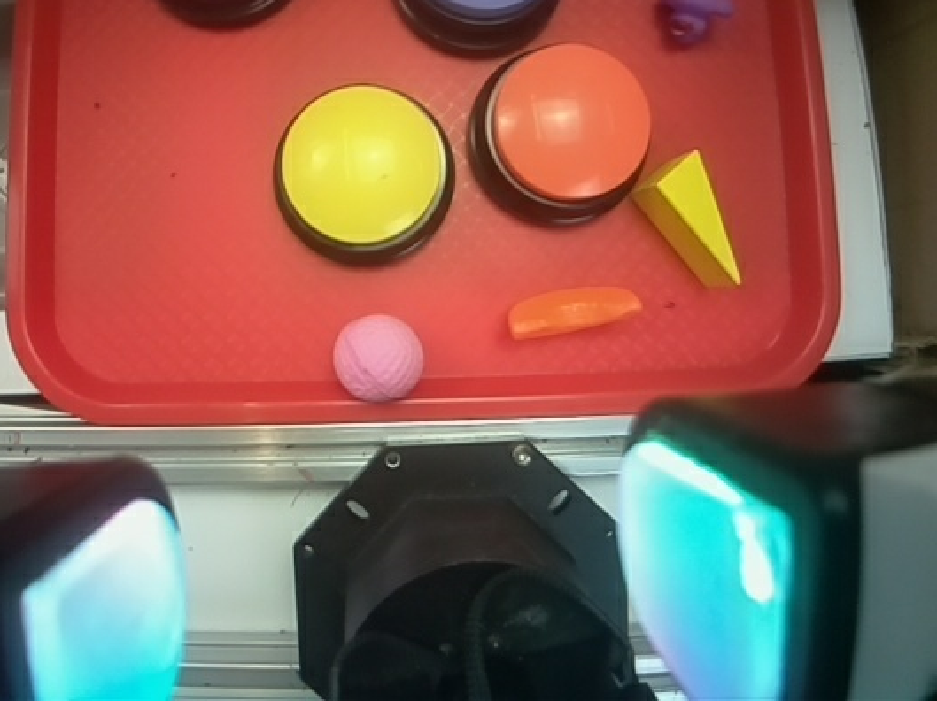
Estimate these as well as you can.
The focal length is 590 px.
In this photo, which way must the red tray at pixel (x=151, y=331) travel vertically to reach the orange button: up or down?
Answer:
up
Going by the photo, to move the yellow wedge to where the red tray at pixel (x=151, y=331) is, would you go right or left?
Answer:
left
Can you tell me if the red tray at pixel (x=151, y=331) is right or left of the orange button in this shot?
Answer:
left
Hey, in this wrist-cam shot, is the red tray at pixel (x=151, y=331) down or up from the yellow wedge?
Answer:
down
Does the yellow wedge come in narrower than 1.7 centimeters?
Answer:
no
